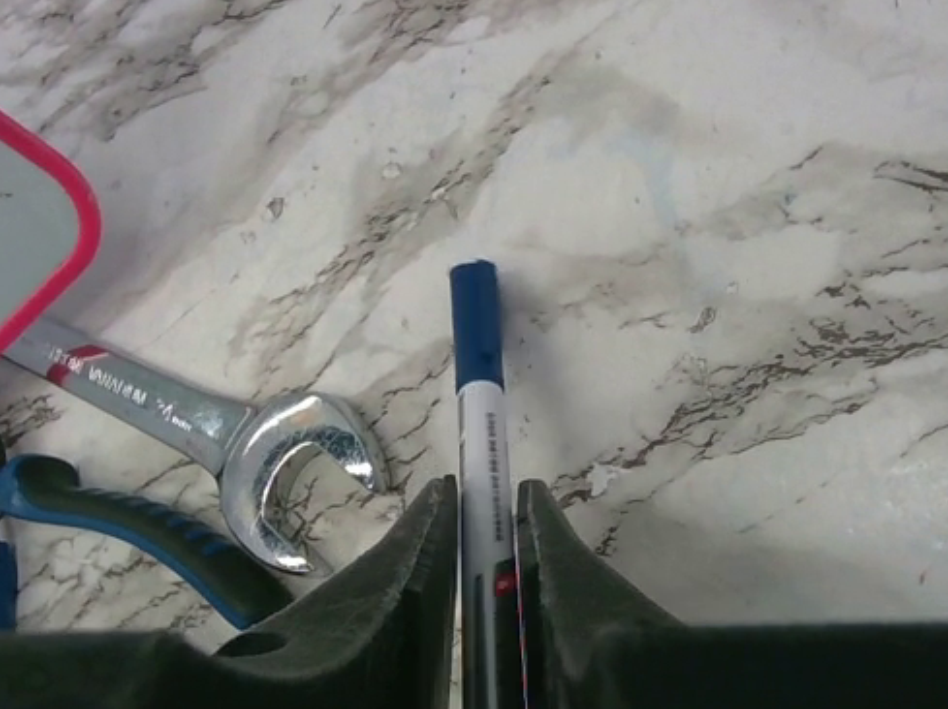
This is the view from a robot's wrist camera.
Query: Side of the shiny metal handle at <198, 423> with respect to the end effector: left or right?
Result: Left, no doubt.
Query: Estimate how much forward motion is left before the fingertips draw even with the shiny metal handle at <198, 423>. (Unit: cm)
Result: It's 5.7 centimeters.
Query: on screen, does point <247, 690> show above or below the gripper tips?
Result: In the photo, point <247, 690> is below the gripper tips.
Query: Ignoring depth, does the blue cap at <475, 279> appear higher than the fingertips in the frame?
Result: Yes.
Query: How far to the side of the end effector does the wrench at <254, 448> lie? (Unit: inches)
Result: Estimate: 2.6 inches left.
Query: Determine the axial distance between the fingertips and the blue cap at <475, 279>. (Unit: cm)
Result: 5.5 centimeters forward.
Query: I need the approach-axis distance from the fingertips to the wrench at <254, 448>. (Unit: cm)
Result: The wrench at <254, 448> is 4.4 centimeters ahead.
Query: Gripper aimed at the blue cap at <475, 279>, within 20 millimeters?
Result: yes
